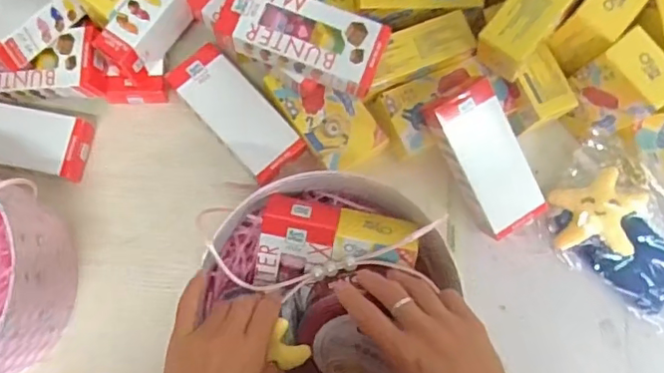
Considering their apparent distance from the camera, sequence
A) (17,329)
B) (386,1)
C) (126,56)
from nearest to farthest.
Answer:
(17,329), (126,56), (386,1)

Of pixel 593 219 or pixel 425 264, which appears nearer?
pixel 425 264

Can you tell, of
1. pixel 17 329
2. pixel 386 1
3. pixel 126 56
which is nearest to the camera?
pixel 17 329

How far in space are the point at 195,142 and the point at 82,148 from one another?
12.1 centimetres

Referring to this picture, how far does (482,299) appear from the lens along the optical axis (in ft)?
2.072

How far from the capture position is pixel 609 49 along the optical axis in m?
0.553

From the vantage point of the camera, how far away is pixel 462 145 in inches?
22.30

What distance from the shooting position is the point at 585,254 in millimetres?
621

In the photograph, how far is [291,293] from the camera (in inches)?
19.41

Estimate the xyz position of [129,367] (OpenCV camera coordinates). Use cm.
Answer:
(-20.9, 18.7, 58.0)

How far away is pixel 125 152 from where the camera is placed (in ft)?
2.063

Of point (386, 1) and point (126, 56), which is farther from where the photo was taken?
point (386, 1)

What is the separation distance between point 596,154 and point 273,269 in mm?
370

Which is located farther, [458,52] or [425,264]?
[458,52]

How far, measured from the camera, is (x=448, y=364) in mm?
397

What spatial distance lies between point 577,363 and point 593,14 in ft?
1.168

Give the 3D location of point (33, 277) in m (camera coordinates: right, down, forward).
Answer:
(-0.260, 0.080, 0.485)

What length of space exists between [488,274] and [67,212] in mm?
461

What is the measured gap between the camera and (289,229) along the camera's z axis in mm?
491

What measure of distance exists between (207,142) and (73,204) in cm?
16.1

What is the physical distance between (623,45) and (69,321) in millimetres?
609

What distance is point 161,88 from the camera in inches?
24.03

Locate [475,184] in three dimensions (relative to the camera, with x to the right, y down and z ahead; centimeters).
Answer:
(14.2, -0.3, 58.1)
